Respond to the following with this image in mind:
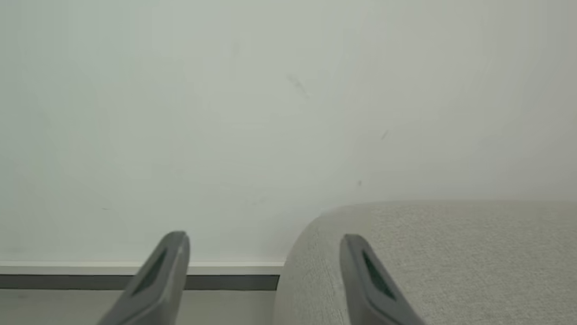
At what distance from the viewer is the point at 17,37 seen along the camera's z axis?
588 mm

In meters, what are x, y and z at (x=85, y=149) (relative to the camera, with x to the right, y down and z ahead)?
(-0.357, -0.024, 0.661)

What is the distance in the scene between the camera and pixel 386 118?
68.8 cm

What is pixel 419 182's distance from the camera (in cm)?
74.1

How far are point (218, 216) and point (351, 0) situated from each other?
43.0cm

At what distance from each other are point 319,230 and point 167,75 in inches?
14.41

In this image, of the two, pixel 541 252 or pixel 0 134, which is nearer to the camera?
pixel 541 252

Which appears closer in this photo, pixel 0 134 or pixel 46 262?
pixel 0 134

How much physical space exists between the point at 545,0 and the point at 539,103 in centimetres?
16.5

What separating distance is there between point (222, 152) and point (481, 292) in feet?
1.596

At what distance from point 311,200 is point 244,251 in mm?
175

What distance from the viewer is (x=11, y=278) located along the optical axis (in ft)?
2.423

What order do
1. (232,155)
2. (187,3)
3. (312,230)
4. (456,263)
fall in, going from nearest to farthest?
(456,263), (312,230), (187,3), (232,155)

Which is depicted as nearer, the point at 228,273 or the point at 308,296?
the point at 308,296

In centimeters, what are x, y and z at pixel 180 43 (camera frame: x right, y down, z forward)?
(-17.0, -18.2, 61.5)

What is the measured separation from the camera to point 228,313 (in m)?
0.736

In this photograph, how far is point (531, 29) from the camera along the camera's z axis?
65.0 centimetres

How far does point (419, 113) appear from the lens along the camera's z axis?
0.688 metres

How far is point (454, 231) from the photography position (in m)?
0.389

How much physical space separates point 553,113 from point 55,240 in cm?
96.2

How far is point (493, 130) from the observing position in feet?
2.334

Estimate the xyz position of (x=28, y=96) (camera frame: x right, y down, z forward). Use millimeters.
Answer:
(-426, -109, 620)

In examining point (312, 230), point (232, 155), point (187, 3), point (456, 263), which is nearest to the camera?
point (456, 263)
